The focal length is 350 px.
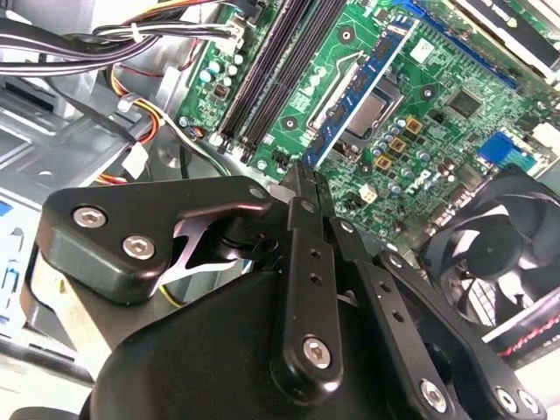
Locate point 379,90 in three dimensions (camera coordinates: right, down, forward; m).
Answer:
(0.074, -0.086, 0.253)

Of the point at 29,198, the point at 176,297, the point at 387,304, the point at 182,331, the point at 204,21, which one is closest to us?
the point at 182,331

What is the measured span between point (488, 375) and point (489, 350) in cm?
1.2

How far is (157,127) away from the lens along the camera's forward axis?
0.261 m

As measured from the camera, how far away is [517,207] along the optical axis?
21.6 cm

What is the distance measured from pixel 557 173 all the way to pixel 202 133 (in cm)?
26.0

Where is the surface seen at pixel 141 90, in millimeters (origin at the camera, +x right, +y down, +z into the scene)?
(-112, -95, 281)

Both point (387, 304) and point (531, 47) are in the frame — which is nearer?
point (387, 304)

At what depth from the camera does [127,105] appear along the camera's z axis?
241mm

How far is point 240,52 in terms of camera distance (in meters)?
0.244

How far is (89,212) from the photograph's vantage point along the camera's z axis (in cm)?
7.8

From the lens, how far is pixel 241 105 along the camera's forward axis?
26.4 centimetres

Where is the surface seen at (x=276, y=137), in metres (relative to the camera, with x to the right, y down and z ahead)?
(-0.002, -0.057, 0.283)

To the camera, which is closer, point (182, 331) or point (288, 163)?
point (182, 331)

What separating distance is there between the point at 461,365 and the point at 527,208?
161mm

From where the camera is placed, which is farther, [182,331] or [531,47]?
[531,47]

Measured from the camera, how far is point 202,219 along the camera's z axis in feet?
0.323

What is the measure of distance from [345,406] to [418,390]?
0.015 meters

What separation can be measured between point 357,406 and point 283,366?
0.059 feet

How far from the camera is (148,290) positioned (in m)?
0.075

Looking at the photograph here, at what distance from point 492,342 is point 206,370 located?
0.621ft

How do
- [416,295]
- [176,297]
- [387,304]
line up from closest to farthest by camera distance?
[387,304] → [416,295] → [176,297]

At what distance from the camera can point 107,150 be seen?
0.204 meters
